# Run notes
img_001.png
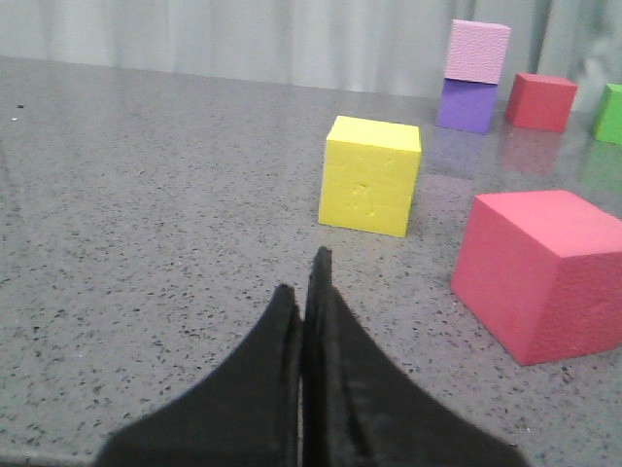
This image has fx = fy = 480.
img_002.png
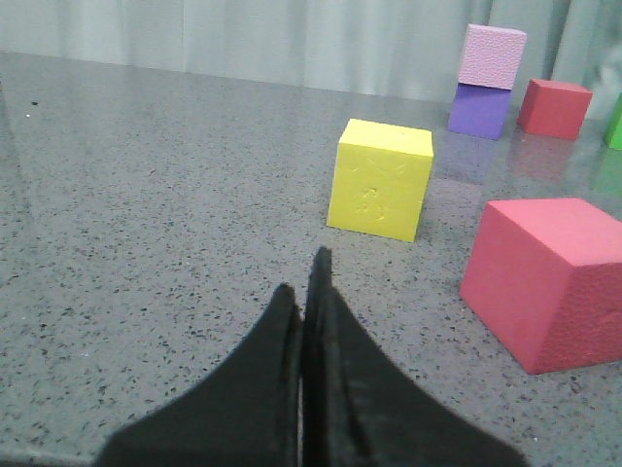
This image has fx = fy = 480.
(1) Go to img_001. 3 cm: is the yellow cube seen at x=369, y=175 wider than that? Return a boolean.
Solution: true
